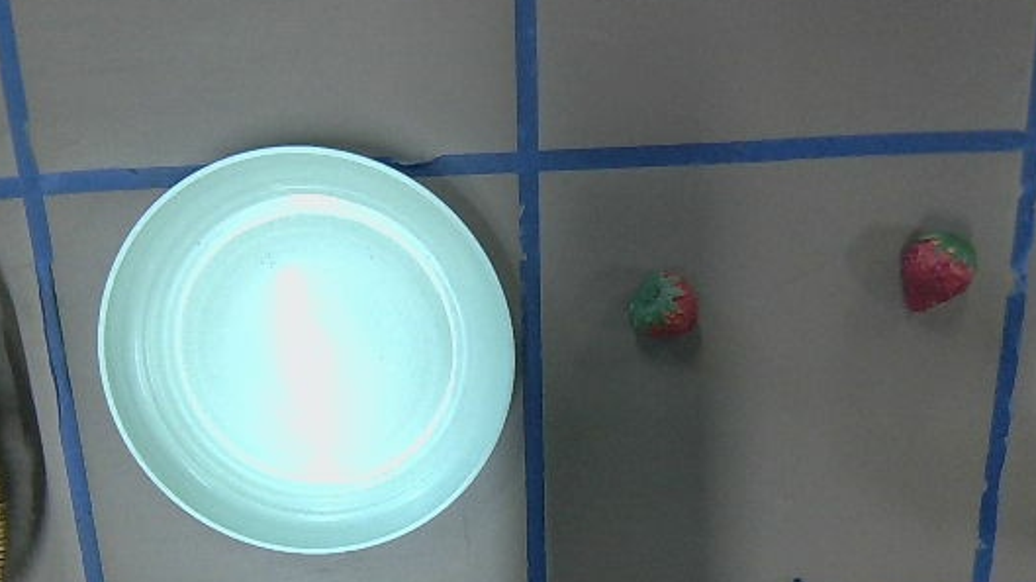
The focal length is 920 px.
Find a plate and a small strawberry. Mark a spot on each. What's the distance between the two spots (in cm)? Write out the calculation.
Plate: at (304, 322), depth ~ 44.8 cm
Small strawberry: at (941, 261), depth ~ 42.0 cm
Offset across the image ~ 29.8 cm
Depth offset = 44.8 - 42.0 = 2.8 cm
Total distance = sqrt(offset across the image**2 + depth offset**2) = sqrt(29.8**2 + 2.8**2) = 29.9 cm
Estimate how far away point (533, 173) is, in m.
0.43
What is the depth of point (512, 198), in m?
0.44
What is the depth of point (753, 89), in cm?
42.3
